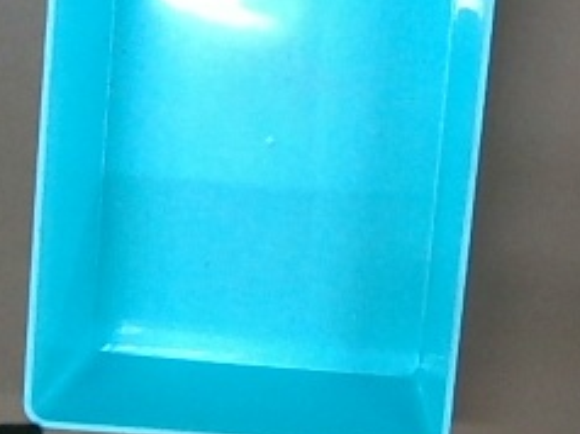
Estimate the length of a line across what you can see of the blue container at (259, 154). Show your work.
Actual span ≈ 24.6 cm
Edges: (40, 137), (477, 176)
Apparent span = √((477 - 40)² + (176 - 137)²) = 439 px
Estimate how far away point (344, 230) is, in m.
0.629
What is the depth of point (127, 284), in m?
0.626
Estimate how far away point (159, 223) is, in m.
0.623
